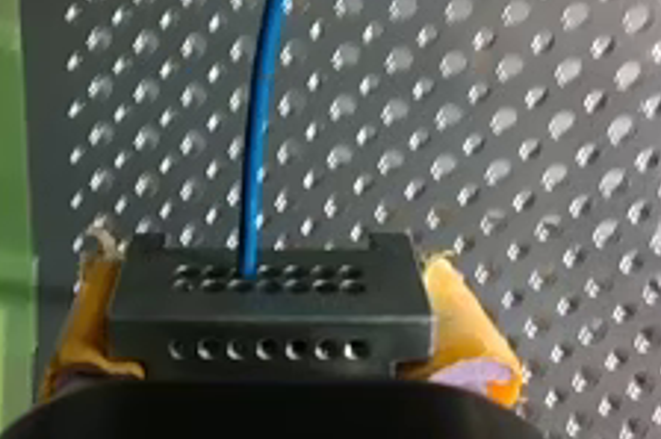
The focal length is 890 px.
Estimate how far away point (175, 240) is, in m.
0.371
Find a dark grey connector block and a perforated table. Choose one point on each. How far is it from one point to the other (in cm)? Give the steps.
Dark grey connector block: pixel (270, 325), depth ≈ 11.6 cm
Perforated table: pixel (582, 86), depth ≈ 31.7 cm
Difference across the image ≈ 12.5 cm
Depth difference = 31.7 − 11.6 = 20.1 cm
Straight-line distance = √(difference across the image² + depth difference²) = √(12.5² + 20.1²) = 23.7 cm
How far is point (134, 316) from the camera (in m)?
0.118
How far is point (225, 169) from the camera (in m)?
0.358
